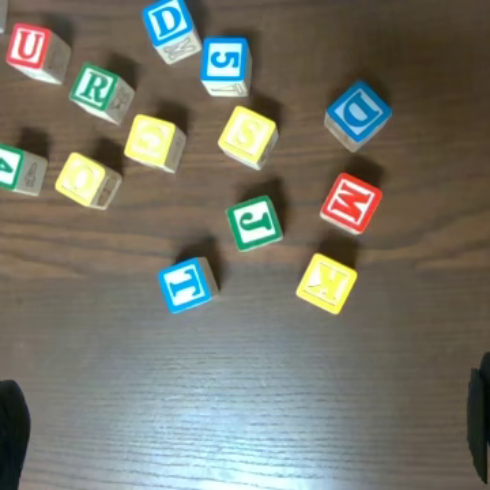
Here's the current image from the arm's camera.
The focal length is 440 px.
Q1. Which direction, right or left, takes the gripper farther from the blue-lettered cube located at (x=188, y=283)?
Options: left | right
A1. right

Q2. Which way along the image's horizontal axis does the yellow block located at (x=330, y=278) need to go to meet the blue-lettered cube located at (x=188, y=283)? Reply with left or right.
Options: right | left
A2. left

